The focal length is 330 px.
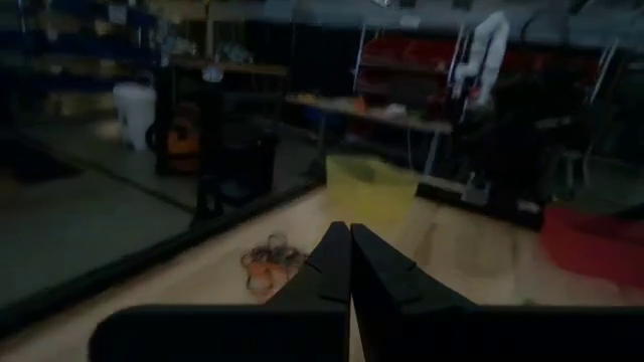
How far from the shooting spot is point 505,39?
2098 millimetres

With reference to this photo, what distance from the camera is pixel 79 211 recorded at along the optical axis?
2.117 metres

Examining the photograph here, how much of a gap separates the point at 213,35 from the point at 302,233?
394.8cm

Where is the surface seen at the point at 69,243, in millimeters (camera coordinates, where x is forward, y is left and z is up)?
(1772, 1398, -329)

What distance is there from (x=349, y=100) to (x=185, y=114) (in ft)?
4.786

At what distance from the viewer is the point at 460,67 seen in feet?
7.475

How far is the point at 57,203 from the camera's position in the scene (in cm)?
218.3

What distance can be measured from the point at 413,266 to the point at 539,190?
2.292 feet

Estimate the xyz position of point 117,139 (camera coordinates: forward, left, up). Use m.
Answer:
(3.724, 2.384, 0.517)

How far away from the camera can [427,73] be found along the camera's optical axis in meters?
3.397

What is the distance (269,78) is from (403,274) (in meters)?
3.595

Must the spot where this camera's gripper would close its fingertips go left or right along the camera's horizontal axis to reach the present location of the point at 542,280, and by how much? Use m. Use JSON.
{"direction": "right", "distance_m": 0.306}

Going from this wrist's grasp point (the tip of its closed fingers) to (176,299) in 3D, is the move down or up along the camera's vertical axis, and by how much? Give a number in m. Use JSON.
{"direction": "down", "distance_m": 0.102}

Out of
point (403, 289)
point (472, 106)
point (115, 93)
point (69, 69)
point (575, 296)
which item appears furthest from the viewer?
point (69, 69)

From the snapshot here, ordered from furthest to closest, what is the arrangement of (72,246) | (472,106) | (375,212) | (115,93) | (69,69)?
(69,69), (115,93), (472,106), (72,246), (375,212)

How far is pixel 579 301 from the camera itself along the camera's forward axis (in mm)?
426

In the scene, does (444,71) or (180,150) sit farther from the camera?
(444,71)

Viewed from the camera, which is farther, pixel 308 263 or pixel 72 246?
pixel 72 246

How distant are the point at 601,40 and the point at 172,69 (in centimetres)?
424.0

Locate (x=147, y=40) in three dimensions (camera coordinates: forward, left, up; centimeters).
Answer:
(378.9, 207.5, 168.4)

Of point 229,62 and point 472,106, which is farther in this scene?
point 229,62

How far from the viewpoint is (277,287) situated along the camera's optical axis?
0.380 m

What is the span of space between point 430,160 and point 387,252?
9.163ft

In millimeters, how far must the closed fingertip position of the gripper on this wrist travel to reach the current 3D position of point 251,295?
288

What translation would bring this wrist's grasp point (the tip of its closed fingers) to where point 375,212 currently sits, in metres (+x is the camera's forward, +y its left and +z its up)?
(0.498, -0.086, -0.034)

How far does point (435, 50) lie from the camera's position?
3.331 meters

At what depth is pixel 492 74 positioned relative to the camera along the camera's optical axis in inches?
84.95
